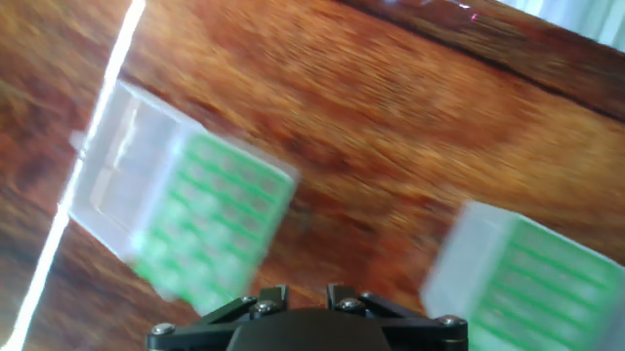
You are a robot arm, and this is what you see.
Answer this for the image: the surface at (187, 293) closer to the camera than the surface at (393, 17)? Answer: yes
What's the range from the camera to the surface at (165, 320)? Answer in centimetres. A rough figure will do. Answer: 49 cm
Depth estimate for the surface at (53, 245), please. Answer in centimetres. A rough figure will do. Answer: 50 cm
Camera-to-surface at (40, 168) range? Answer in centimetres. A rough figure will do. Answer: 49 cm
Is the camera more than 80 cm away from the surface at (149, 185)? Answer: no
How far away from the viewer does the surface at (330, 271) sit? Answer in centimetres. A rough figure will do. Answer: 48 cm
